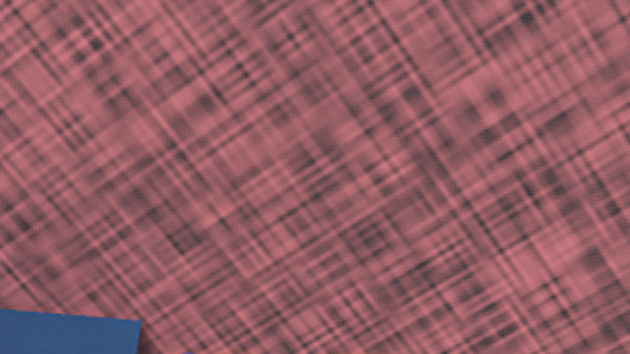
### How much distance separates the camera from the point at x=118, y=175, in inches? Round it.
5 inches or so.

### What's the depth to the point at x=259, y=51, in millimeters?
The depth is 117 millimeters.

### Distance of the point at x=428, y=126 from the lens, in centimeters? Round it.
Roughly 12 centimeters.

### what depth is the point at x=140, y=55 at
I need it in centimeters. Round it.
I'd estimate 12 centimeters.

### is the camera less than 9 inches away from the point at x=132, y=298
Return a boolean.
true

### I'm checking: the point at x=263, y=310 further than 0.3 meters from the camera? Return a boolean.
false

